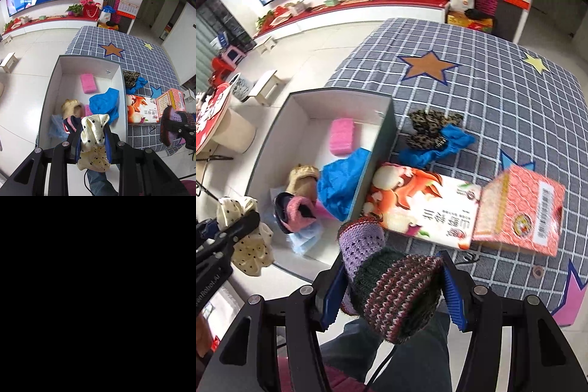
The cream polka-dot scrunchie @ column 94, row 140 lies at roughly 8.6 cm from the camera.
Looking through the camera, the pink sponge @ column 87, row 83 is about 31.7 cm away.
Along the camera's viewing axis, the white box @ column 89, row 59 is 27.9 cm out.
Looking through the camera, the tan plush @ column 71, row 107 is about 24.4 cm away.
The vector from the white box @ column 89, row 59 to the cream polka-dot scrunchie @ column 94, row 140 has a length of 25.7 cm.
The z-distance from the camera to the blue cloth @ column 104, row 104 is 25.6 cm.
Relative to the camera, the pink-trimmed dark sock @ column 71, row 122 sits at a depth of 19.4 cm.
